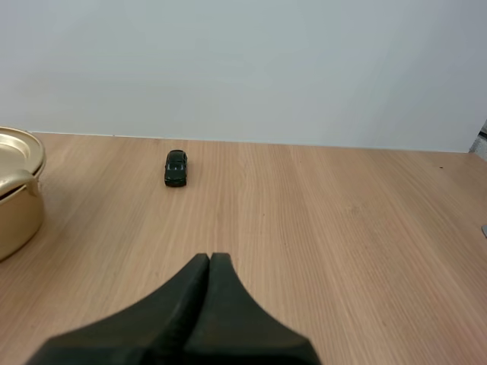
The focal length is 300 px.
[INFO] width of the car near (174, 168) in scene (mm): 27
[INFO] range to the car near (174, 168) (mm): 377
